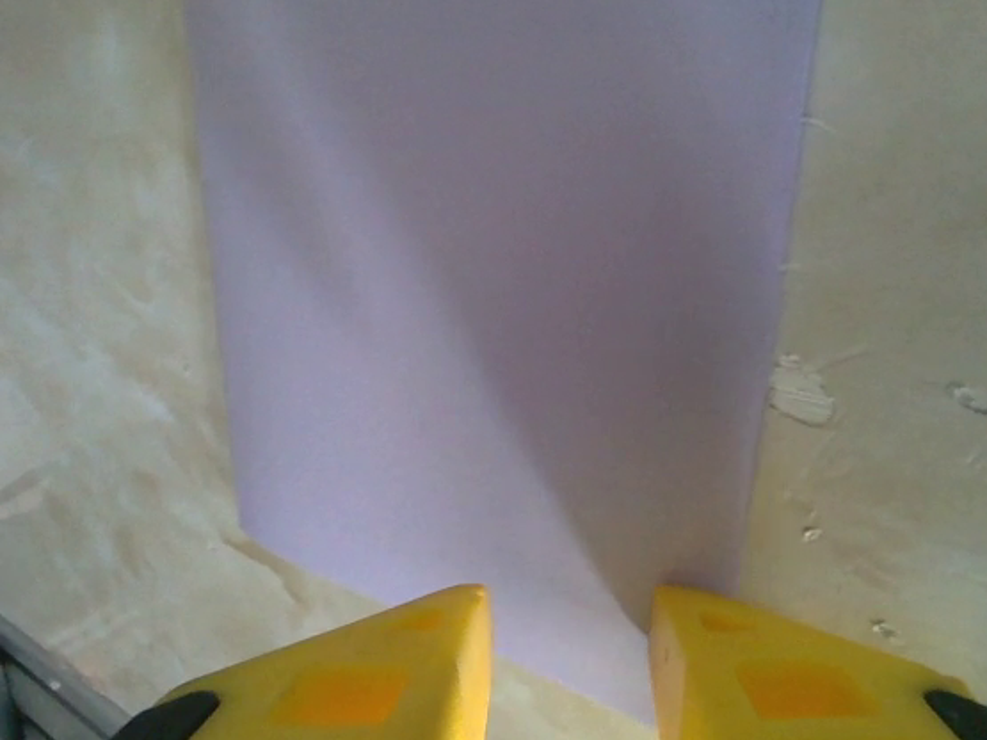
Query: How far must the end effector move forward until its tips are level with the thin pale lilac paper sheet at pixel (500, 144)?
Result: Around 2.0 cm
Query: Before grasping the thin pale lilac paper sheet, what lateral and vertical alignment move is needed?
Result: 0.9 cm to the left, 5.8 cm up
